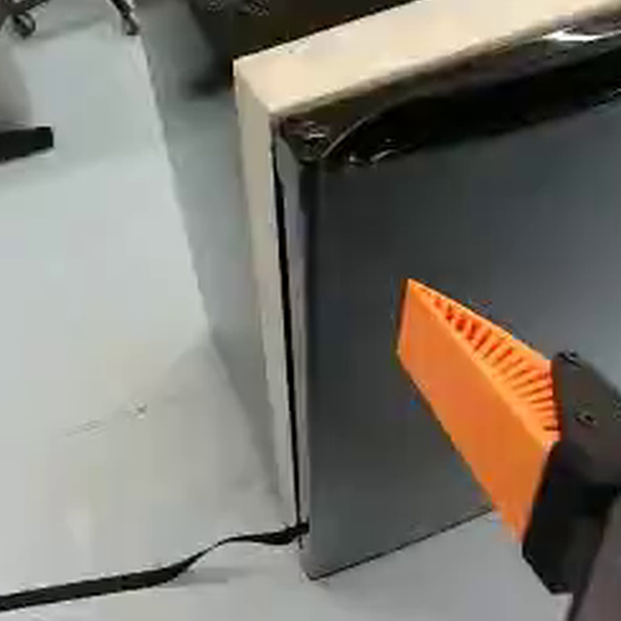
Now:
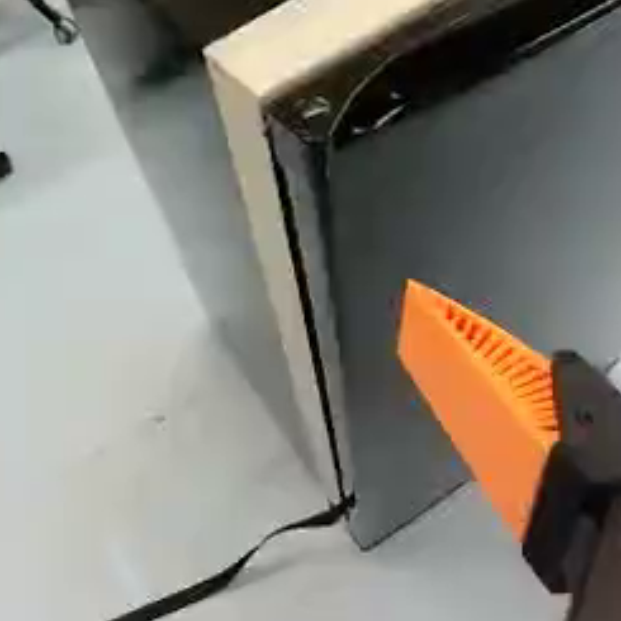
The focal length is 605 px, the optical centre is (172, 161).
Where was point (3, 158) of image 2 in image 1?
[48, 132]
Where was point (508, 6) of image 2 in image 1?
[530, 73]
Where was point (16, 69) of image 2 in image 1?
[78, 51]
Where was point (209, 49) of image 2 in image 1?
[238, 61]
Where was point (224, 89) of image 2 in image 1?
[244, 102]
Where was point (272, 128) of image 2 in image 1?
[277, 144]
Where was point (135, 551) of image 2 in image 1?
[93, 530]
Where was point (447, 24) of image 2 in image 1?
[467, 78]
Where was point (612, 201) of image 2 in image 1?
[618, 287]
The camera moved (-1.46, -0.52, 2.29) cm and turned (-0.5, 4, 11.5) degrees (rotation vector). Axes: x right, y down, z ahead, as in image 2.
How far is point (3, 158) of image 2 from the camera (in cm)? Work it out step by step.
In image 1: (48, 132)
Lens distortion: small
With the camera's turn undone = (48, 132) rotated by (0.5, -4, -11.5) degrees = (0, 156)
Parallax in x = 0 - 3 = -3 px, too small to triangulate
Estimated depth ≈ 145.5 cm
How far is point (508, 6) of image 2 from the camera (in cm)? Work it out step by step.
In image 1: (530, 73)
Lens distortion: small
With the camera's turn undone = (530, 73) rotated by (0.5, -4, -11.5) degrees = (452, 8)
Parallax in x = 452 - 508 = -56 px
Pixels from centre = 452 - 172 = 280 px
Depth = (focal length · move right - pixels from centre · move ahead) / parallax = (605 · (-1.46) - 280 · 2.29) / (-56) = (-883.3 - 641.2) / (-56) = -1524.5 / (-56) = 27.2 cm
